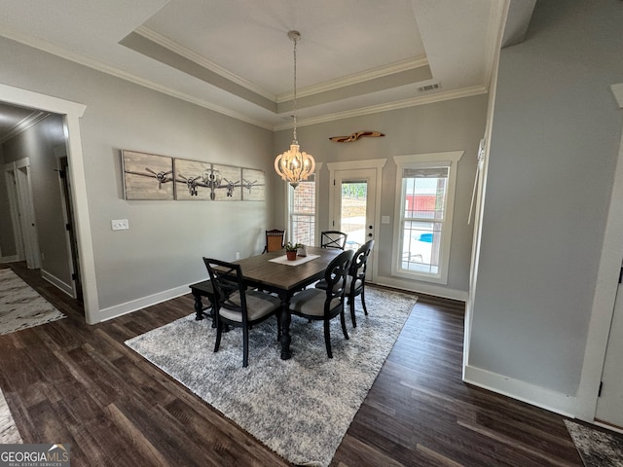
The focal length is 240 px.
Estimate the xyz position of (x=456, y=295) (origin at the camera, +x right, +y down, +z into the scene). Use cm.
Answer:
(213, 91, 361)

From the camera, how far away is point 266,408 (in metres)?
1.72

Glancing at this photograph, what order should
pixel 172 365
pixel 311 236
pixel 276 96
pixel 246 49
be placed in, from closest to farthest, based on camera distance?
pixel 172 365 < pixel 246 49 < pixel 276 96 < pixel 311 236

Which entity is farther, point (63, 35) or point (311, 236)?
point (311, 236)

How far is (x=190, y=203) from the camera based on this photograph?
3684 millimetres

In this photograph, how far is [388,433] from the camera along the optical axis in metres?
1.55

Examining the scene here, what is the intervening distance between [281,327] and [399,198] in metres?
2.70

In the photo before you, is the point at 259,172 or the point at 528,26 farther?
the point at 259,172

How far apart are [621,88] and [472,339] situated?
6.02ft

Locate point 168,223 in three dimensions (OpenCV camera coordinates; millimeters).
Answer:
(-2016, -144, 3463)

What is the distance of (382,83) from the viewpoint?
3.29m

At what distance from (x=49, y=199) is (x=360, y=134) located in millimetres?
4991

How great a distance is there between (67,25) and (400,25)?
9.82ft

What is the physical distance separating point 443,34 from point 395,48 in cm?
76

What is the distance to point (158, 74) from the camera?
116 inches

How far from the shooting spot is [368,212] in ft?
13.6

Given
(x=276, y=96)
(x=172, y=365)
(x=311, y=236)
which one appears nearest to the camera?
(x=172, y=365)

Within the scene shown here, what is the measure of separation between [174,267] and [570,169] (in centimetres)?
429

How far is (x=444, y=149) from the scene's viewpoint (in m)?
3.47

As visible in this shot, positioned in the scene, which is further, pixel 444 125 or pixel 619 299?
pixel 444 125

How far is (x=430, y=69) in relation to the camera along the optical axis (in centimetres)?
280

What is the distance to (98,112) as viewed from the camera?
273 centimetres

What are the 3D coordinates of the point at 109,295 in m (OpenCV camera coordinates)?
(-2.44, 0.75, 2.96)
